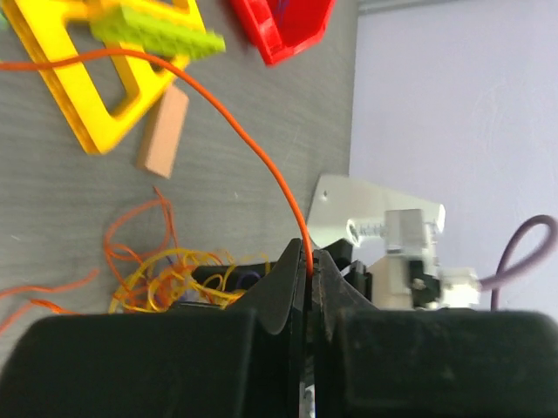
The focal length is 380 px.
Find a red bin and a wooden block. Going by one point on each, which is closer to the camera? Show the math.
Red bin: pixel (285, 23), depth ~ 43.8 cm
Wooden block: pixel (156, 154), depth ~ 29.8 cm
Comparison: 29.8 < 43.8
Closer to the camera: wooden block
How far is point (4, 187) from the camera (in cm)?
21.5
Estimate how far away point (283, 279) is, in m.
0.105
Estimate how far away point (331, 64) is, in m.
0.649
